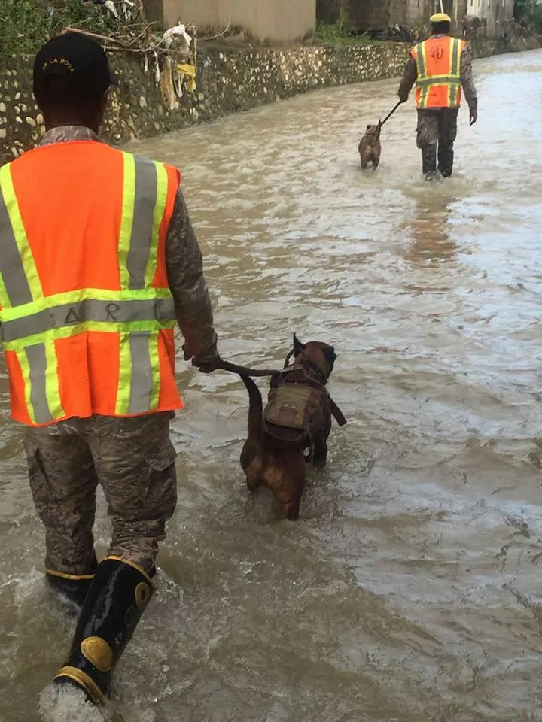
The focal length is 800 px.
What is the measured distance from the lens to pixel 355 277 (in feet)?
21.1

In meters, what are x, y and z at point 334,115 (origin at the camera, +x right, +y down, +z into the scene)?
(1.34, -5.17, 16.86)

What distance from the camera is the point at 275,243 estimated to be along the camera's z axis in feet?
24.4

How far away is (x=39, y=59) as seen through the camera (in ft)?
7.00

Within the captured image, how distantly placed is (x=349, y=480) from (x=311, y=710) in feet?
4.60

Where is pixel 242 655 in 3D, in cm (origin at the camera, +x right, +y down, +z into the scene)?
(-9, 96, 260)

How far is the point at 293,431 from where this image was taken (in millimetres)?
3158

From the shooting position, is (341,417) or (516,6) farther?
(516,6)

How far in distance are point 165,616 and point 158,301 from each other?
1.18 metres

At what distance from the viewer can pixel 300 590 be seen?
9.55 ft

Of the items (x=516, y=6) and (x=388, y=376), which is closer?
(x=388, y=376)

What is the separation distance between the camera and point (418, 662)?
101 inches

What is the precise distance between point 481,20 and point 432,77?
2866 centimetres

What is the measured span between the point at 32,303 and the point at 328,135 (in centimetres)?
1259

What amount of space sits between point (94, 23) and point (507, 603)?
41.9ft

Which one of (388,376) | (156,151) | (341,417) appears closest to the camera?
(341,417)

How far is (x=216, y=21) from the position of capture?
55.8 ft

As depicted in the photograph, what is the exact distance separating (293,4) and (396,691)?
20.4 m

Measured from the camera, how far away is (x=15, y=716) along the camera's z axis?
2.35m

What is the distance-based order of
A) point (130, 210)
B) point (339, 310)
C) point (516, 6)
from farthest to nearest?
point (516, 6)
point (339, 310)
point (130, 210)

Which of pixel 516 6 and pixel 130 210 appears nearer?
pixel 130 210

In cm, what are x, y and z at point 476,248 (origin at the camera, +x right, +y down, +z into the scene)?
(183, -100, 711)

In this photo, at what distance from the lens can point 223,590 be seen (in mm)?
2922
